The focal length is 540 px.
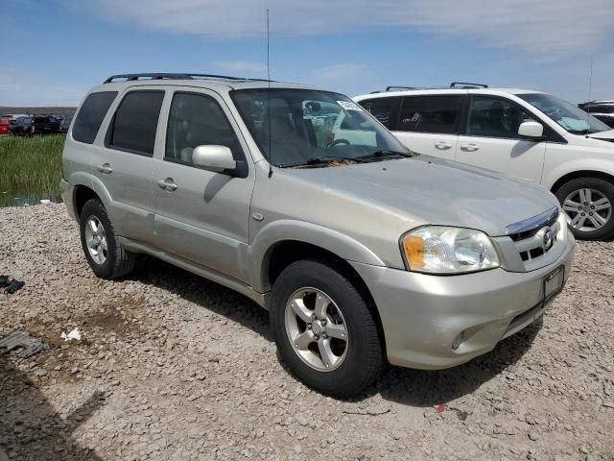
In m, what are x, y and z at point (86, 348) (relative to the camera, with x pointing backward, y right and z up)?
(-3.92, -1.61, -0.86)

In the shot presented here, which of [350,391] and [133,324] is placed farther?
[133,324]

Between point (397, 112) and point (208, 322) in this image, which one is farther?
point (397, 112)

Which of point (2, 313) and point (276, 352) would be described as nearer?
point (276, 352)

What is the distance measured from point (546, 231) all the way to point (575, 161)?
12.2ft

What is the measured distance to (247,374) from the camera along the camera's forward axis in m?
3.53

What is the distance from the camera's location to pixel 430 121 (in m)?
7.53

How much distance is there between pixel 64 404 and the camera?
10.5ft

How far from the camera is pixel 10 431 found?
2916 mm

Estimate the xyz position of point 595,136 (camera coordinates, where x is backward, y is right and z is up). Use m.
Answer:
(-6.43, 3.45, 1.12)

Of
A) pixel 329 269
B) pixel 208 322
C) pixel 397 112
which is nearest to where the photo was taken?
pixel 329 269

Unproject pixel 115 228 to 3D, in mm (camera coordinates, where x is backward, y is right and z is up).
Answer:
(-4770, -1699, 21)

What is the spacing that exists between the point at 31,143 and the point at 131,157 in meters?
15.1

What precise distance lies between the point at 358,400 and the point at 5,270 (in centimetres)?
434

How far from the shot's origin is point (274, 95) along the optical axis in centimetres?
398

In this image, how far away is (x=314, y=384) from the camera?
3.21 m

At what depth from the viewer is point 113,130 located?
478 centimetres

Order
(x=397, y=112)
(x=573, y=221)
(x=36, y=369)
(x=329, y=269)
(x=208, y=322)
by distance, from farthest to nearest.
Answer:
(x=397, y=112), (x=573, y=221), (x=208, y=322), (x=36, y=369), (x=329, y=269)

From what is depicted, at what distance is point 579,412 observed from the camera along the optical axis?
304 cm

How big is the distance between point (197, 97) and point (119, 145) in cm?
107

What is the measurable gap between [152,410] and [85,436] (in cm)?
38

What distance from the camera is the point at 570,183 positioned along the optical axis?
21.0ft

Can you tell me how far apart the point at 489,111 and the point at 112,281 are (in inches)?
200
